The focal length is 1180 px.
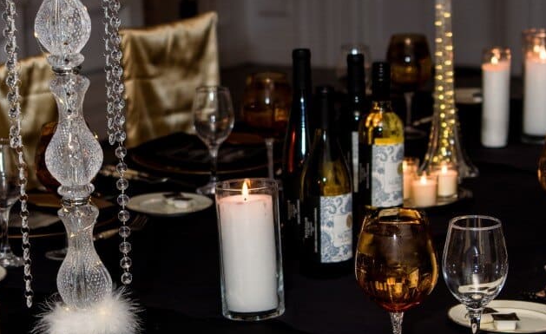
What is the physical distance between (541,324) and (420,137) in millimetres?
1084

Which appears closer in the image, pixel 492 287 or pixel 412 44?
pixel 492 287

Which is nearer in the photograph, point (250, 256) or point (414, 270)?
point (414, 270)

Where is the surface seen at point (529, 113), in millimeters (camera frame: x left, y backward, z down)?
(-523, -2401, -110)

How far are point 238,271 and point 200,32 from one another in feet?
5.58

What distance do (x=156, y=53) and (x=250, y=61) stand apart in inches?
166

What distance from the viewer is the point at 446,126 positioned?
200cm

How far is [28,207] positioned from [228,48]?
510 cm

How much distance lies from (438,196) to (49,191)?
0.63 meters

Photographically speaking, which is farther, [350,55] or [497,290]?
[350,55]

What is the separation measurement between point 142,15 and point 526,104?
2968mm

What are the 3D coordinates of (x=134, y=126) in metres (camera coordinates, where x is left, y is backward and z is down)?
(0.33, -2.84, -0.10)

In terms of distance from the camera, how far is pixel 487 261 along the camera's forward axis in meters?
1.19

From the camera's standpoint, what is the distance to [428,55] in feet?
7.79

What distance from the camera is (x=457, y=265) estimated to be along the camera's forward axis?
1.20 meters

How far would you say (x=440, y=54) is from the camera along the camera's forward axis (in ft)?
6.41

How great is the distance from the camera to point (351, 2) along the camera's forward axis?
21.8 ft

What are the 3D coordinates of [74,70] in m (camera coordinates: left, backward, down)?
(0.21, -1.27, -0.10)

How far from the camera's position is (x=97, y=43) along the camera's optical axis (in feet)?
16.4

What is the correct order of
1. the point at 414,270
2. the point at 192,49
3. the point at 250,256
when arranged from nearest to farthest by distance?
the point at 414,270 < the point at 250,256 < the point at 192,49

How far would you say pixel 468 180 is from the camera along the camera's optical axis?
6.86 ft

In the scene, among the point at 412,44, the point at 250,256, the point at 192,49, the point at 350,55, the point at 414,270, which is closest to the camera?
the point at 414,270

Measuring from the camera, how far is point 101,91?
197 inches
